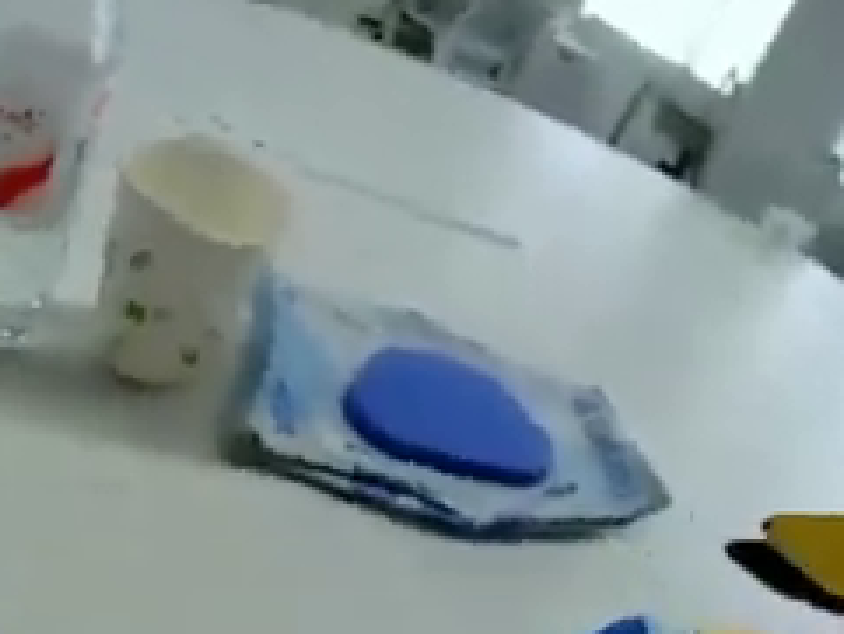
the cup located at 183,295 - width (centimeters)	5.6
the cup located at 183,295 size along longest axis (centimeters)	10.2
